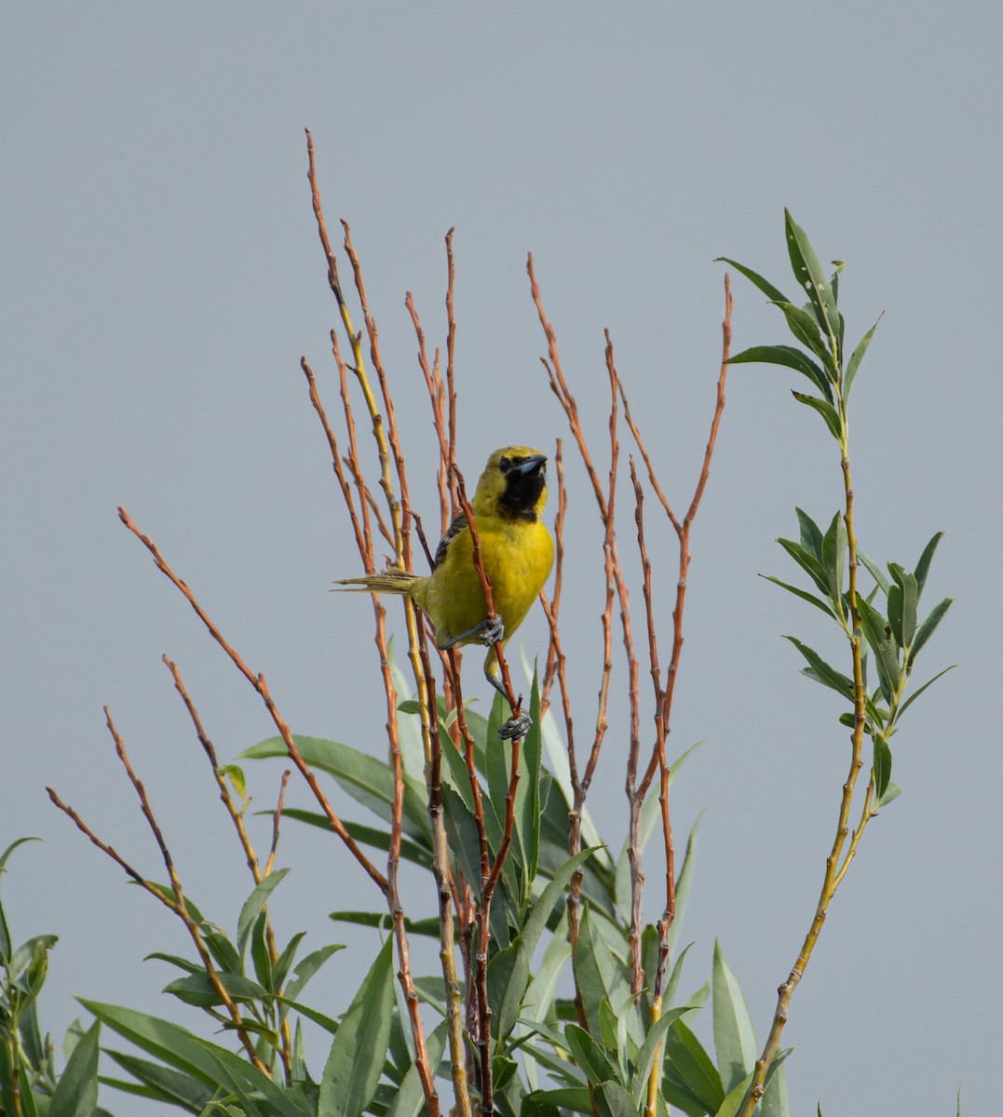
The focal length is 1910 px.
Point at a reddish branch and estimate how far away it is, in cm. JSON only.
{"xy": [163, 894], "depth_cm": 82.8}
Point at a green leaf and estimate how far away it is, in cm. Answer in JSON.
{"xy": [530, 945], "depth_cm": 76.7}
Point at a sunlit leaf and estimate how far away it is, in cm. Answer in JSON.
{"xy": [730, 1024], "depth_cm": 79.1}
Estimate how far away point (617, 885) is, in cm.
92.0
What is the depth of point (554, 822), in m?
0.932
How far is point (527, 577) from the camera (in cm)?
100.9
